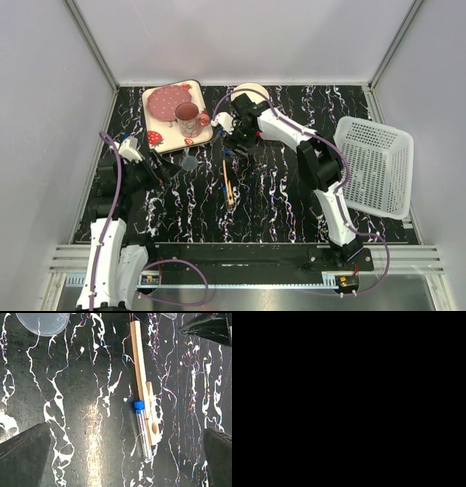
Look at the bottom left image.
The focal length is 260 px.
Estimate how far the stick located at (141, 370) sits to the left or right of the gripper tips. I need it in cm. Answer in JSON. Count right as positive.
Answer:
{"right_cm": 1.6}
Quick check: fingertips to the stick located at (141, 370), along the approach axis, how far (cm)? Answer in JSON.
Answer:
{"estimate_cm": 18.4}
